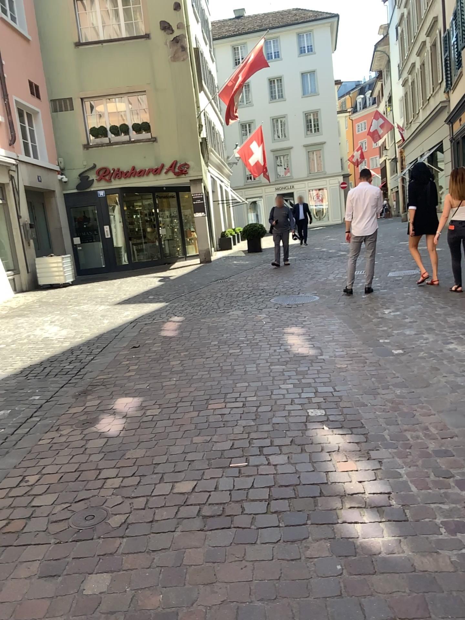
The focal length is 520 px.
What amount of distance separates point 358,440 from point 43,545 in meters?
1.66

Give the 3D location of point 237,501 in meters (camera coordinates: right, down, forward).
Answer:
(0.02, 0.87, 2.35)

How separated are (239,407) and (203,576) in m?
1.69

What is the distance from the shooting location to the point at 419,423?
10.00 feet

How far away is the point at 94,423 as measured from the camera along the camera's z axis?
3512 millimetres

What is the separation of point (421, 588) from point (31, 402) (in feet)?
10.7

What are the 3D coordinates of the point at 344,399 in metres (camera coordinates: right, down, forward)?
(0.75, 0.62, 3.51)

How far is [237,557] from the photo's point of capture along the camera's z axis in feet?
6.44

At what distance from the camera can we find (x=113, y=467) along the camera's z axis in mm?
2830

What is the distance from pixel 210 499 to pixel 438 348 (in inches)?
114

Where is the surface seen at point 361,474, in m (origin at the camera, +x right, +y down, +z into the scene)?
(0.61, 0.80, 2.49)

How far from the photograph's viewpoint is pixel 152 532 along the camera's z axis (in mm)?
2178

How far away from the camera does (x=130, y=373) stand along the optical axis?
15.1 feet

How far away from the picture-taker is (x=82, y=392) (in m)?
4.22

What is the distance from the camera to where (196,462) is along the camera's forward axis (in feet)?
9.12

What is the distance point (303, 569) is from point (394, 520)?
1.58 ft

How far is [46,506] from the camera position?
251 cm
